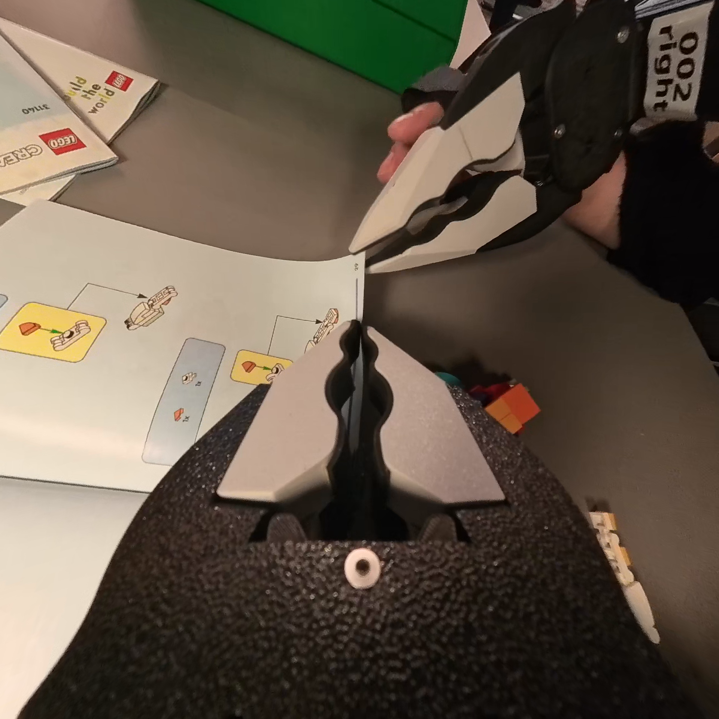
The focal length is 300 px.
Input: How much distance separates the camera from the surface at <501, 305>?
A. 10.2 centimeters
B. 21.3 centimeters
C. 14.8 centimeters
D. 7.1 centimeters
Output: B.
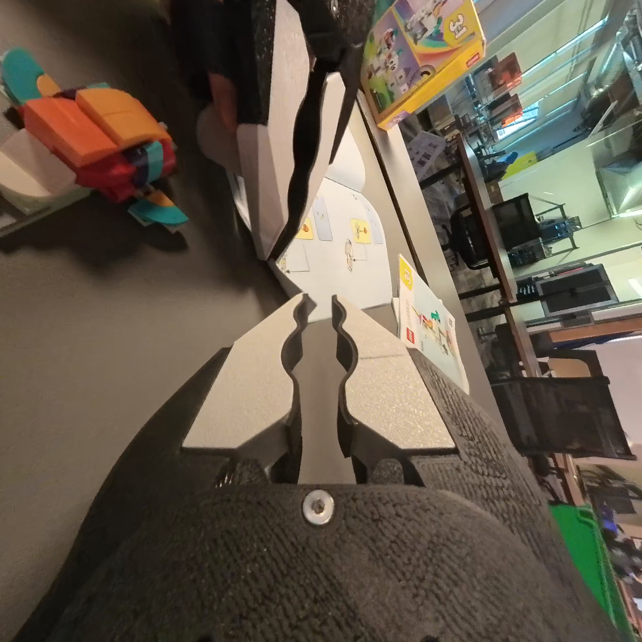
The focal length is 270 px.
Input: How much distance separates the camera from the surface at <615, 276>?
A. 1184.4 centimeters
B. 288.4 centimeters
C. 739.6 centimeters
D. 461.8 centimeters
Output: D.
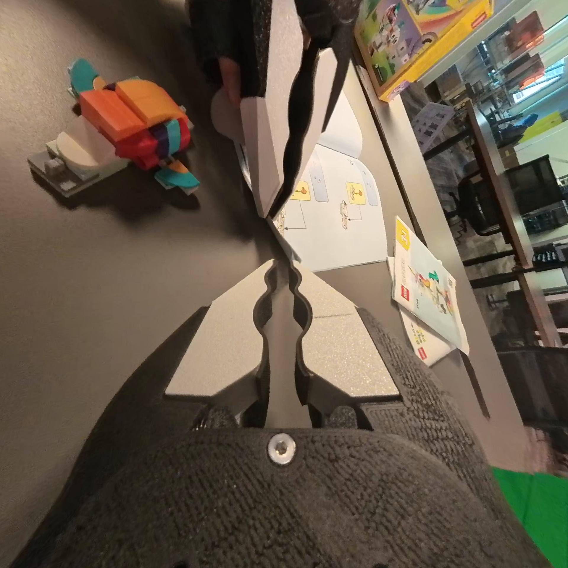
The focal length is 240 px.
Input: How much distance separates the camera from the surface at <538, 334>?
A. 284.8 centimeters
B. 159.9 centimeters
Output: B.
